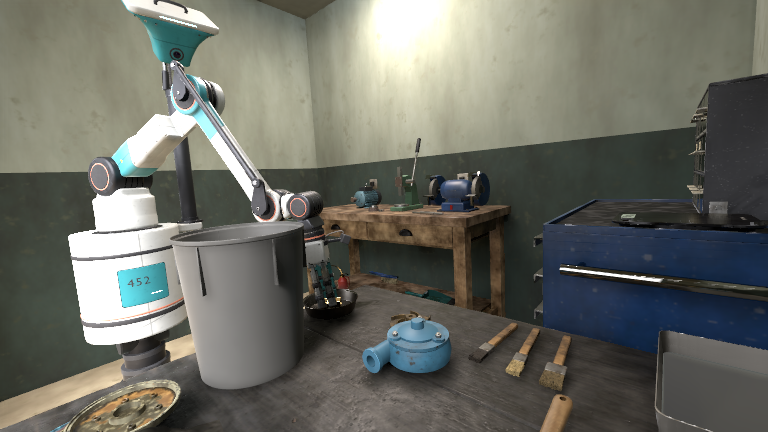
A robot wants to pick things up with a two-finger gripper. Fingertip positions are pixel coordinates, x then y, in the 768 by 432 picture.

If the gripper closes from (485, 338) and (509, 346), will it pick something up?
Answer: Yes

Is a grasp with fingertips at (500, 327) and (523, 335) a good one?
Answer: No

